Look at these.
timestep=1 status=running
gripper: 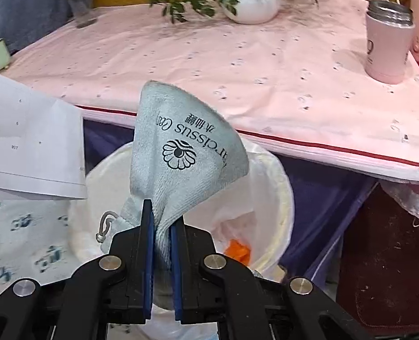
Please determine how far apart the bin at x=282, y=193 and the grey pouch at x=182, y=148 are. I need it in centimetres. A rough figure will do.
Around 20 centimetres.
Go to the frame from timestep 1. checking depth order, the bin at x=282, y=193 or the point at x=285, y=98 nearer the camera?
The bin at x=282, y=193.
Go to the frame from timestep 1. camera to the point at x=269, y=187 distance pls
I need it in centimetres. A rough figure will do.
Around 31 centimetres.
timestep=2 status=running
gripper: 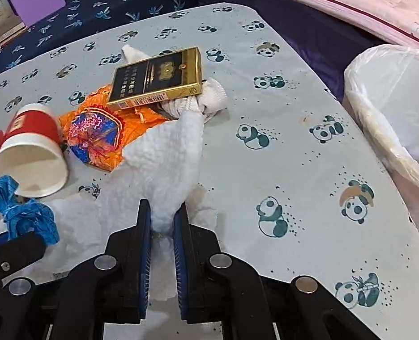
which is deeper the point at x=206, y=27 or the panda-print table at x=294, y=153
The point at x=206, y=27.
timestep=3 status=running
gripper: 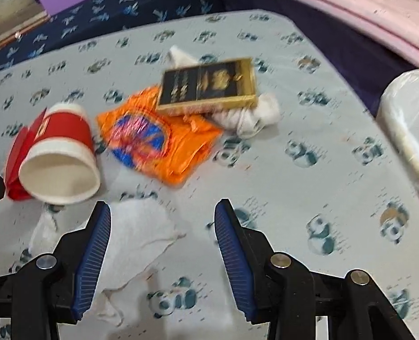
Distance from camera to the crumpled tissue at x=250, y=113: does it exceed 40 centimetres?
No.
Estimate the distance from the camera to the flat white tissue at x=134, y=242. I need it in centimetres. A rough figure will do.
Around 21 centimetres.
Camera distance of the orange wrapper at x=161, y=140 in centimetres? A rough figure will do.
Around 26 centimetres.
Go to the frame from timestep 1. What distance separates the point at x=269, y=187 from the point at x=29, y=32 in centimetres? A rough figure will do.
Around 122 centimetres.
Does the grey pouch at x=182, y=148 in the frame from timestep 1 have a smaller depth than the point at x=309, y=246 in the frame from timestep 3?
Yes.
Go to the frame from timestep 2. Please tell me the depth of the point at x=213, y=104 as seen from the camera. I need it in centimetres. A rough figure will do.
Around 24 centimetres.
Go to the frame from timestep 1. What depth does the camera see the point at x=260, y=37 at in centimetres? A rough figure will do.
Around 55 centimetres.
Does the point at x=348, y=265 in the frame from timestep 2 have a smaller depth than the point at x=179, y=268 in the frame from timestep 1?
No.
